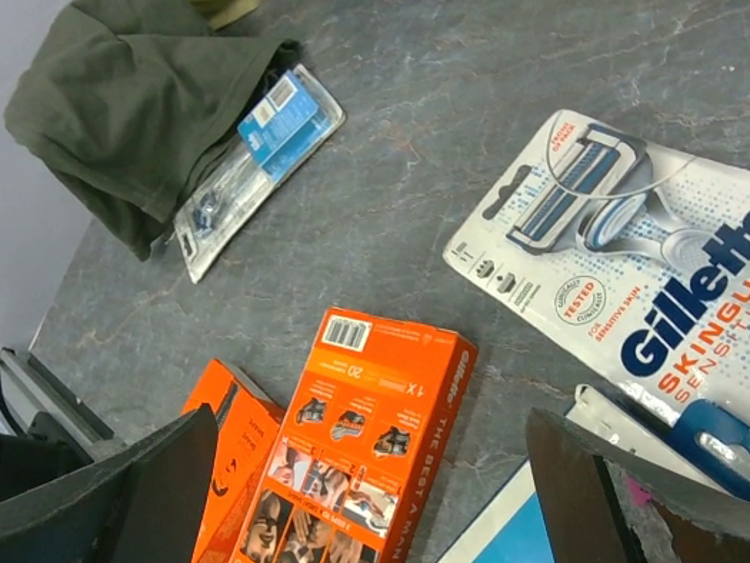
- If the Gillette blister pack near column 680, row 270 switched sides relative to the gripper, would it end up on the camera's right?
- no
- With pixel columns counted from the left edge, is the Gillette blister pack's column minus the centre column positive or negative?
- positive
